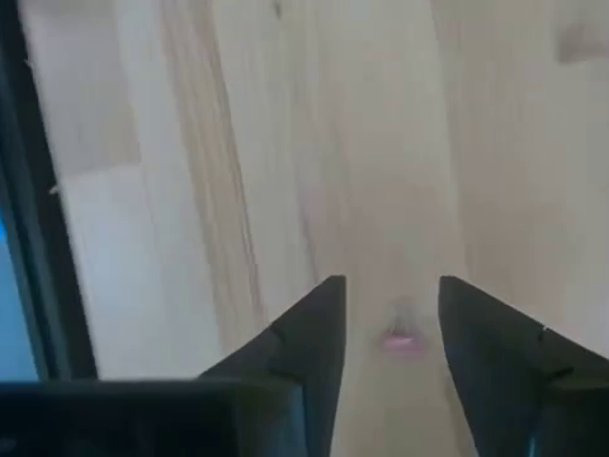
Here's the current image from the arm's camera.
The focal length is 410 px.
Input: For alignment with the black frame rail, would you move the gripper left or right?
A) left B) right
Output: A
Input: would 5 inches of forward travel leave the gripper short of the black frame rail
A) Yes B) No
Output: B
